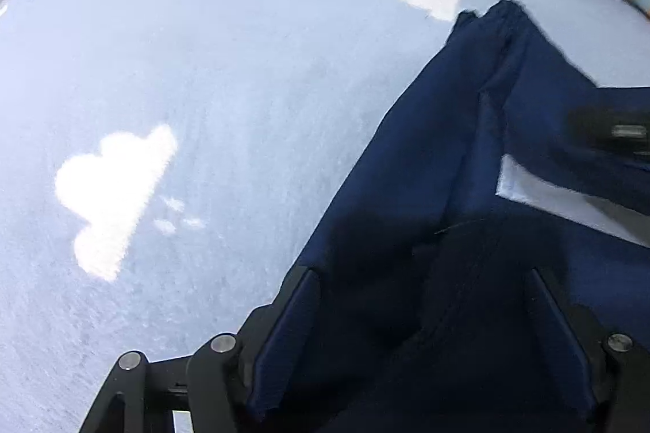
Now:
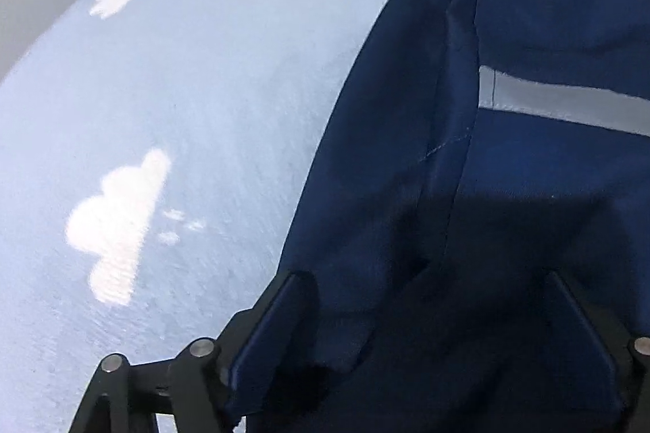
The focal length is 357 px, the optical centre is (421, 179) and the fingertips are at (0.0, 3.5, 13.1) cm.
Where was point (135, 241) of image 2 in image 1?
[129, 219]
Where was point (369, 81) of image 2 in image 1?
[400, 135]
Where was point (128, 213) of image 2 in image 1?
[124, 187]
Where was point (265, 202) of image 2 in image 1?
[271, 217]
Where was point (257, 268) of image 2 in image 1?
[250, 283]
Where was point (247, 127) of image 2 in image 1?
[263, 133]
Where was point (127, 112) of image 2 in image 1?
[141, 72]
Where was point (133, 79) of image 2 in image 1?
[153, 36]
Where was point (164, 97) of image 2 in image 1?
[183, 69]
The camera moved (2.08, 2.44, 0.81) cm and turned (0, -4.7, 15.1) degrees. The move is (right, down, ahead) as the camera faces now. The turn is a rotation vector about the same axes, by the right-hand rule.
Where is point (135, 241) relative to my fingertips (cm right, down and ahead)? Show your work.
Match in image 1: (129, 219)
Lens distortion: too large to triangulate
Estimated depth ≈ 13.7 cm
Right of the camera ≈ -14.7 cm
Down from the camera ≈ 3.2 cm
Offset = (right, down, depth) - fingertips = (-14.7, 3.2, 13.7) - (0.0, 3.5, 13.1) = (-14.7, -0.3, 0.6) cm
If I closed now, would that point be between the fingertips? no
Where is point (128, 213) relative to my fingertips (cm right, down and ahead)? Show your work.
Match in image 1: (124, 187)
Lens distortion: too large to triangulate
Estimated depth ≈ 14.4 cm
Right of the camera ≈ -15.9 cm
Down from the camera ≈ 1.9 cm
Offset = (right, down, depth) - fingertips = (-15.9, 1.9, 14.4) - (0.0, 3.5, 13.1) = (-15.9, -1.6, 1.3) cm
If I closed now, would that point be between the fingertips? no
